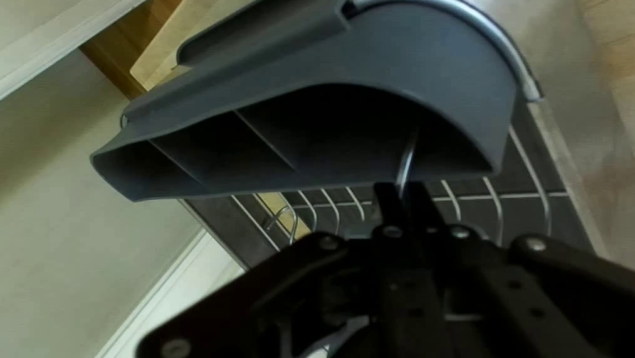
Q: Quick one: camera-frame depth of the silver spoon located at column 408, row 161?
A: It's 7 inches away.
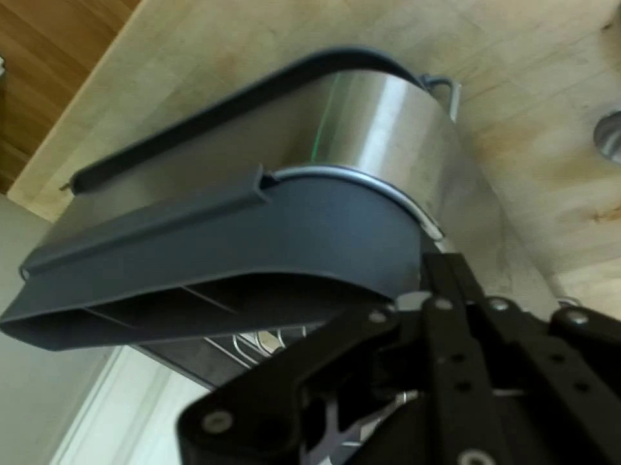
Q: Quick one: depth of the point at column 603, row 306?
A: It's 15 inches away.
